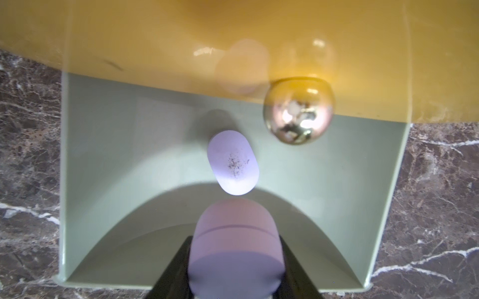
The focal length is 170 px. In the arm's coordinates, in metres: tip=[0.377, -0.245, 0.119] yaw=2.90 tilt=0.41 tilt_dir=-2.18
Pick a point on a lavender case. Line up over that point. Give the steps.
Lavender case: pixel (234, 246)
Spot straight below the gripper: (234, 243)
Gap right in the image ≈ -0.003 m
Gap up in the image ≈ 0.018 m
Image right, in the arm's axes = (cos(yaw), sin(yaw)) = (cos(2.90), sin(2.90)) = (-0.971, 0.239)
Image up, in the arm's axes = (-sin(yaw), cos(yaw)) = (-0.239, -0.971)
Move = gap right × image right + gap up × image up = -0.003 × (-0.971, 0.239) + 0.018 × (-0.239, -0.971) = (-0.001, -0.018) m
Goal = tip + move = (0.377, -0.245) + (-0.001, -0.018) = (0.376, -0.263) m
Distance to move = √((-0.001)² + (-0.018)²) = 0.018 m
Lined up before the move (within 0.02 m)? 0.018 < 0.02, so yes
